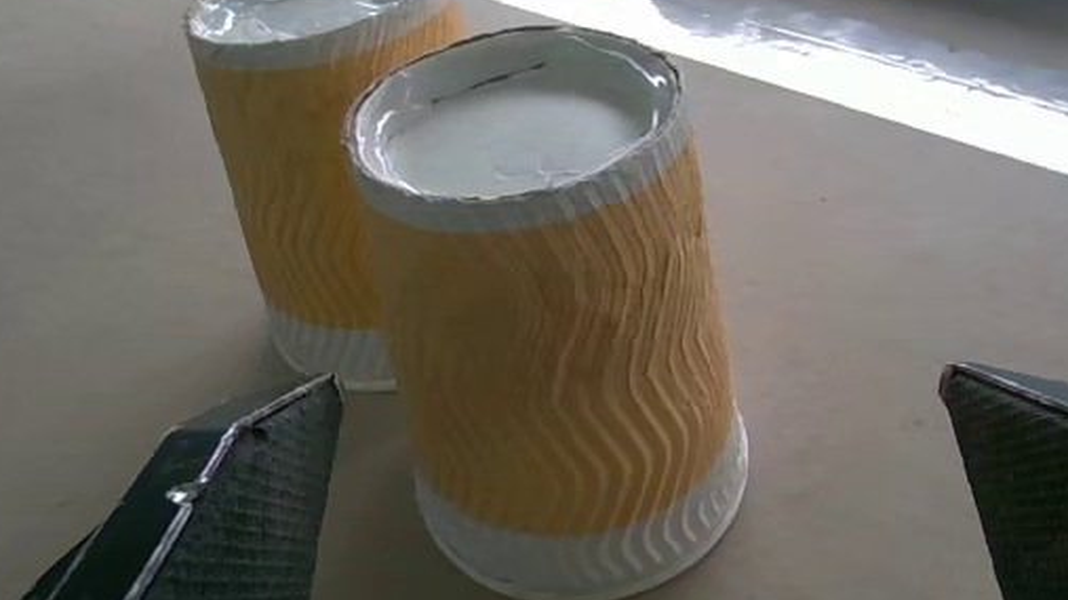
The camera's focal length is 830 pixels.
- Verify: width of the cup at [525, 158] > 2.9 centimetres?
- yes
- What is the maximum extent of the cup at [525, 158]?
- roughly 10.5 centimetres
